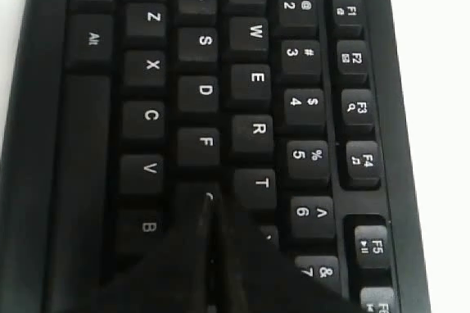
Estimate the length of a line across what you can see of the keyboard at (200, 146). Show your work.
Actual size ≈ 14.1 cm
Edge pixels: (3, 146), (408, 146)
Size in pixels = 408 − 3 = 405 px
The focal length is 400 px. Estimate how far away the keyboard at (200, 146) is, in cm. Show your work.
Distance = focal length × actual size ÷ size in pixels = 400 × 14.1 ÷ 405 = 13.9 cm
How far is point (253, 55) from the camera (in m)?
0.146
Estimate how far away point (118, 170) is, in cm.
13.4
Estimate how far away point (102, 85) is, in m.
0.140
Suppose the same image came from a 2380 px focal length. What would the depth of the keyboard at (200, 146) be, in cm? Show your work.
Distance = focal length × actual size ÷ size in pixels = 2380 × 14.1 ÷ 405 = 82.9 cm
